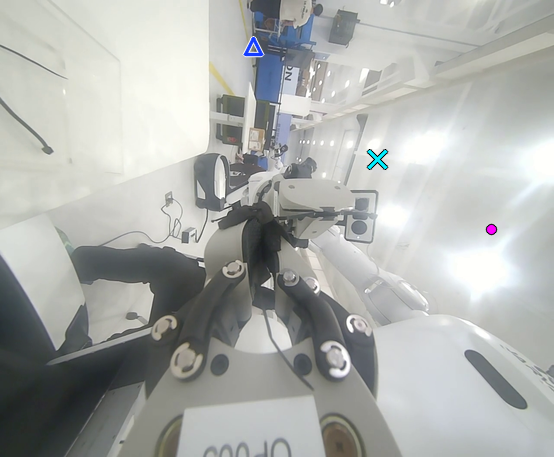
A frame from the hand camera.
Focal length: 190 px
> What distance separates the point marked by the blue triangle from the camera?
16.0 feet
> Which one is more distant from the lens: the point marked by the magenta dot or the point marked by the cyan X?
The point marked by the cyan X
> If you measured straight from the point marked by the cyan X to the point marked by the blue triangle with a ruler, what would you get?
14.3 feet
